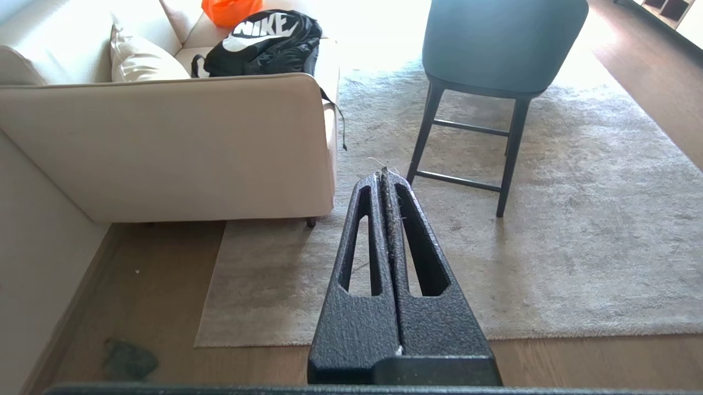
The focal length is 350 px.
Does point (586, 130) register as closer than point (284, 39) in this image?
No

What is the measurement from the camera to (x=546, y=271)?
1204 mm

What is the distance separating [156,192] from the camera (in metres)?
1.104

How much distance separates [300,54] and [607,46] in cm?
205.8

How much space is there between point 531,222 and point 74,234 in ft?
5.250

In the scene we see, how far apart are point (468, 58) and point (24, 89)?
110.9 cm

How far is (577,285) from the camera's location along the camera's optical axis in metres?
1.169

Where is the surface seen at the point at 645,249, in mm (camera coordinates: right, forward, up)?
(1046, 1251, -172)

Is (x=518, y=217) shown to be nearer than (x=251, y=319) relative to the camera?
No

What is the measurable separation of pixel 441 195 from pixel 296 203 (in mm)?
617

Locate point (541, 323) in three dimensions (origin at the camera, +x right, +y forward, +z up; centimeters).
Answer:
(58.9, 109.3, -38.0)

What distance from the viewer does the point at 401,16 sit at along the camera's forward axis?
8.312ft

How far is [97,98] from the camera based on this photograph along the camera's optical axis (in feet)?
2.764

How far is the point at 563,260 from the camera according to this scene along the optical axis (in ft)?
4.035

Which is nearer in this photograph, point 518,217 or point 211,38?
point 518,217

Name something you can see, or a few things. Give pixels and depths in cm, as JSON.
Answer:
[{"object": "floor", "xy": [153, 285], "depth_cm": 122.9}]

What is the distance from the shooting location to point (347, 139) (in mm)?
1676

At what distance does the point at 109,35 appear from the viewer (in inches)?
42.86
